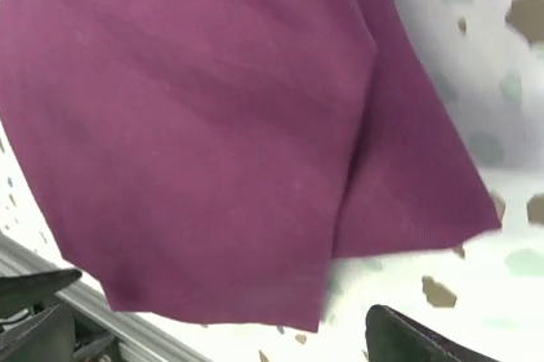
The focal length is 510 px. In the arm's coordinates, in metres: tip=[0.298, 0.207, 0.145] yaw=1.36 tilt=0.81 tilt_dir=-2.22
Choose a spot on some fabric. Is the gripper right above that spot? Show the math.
Fabric: at (227, 123)
Going straight down, the gripper lands at: (348, 231)
Gap right in the picture ≈ -0.058 m
Gap up in the picture ≈ 0.029 m
Picture right, in the arm's axes = (cos(yaw), sin(yaw)) = (cos(1.36), sin(1.36)) = (0.209, 0.978)
Picture up, in the arm's axes = (-sin(yaw), cos(yaw)) = (-0.978, 0.209)
Move = gap right × picture right + gap up × picture up = -0.058 × (0.209, 0.978) + 0.029 × (-0.978, 0.209) = (-0.040, -0.051) m
New position = tip + move = (0.298, 0.207) + (-0.040, -0.051) = (0.258, 0.156) m
Length of the move = √((-0.040)² + (-0.051)²) = 0.065 m
Lined up (within 0.02 m)? 0.065 ≥ 0.02, so no
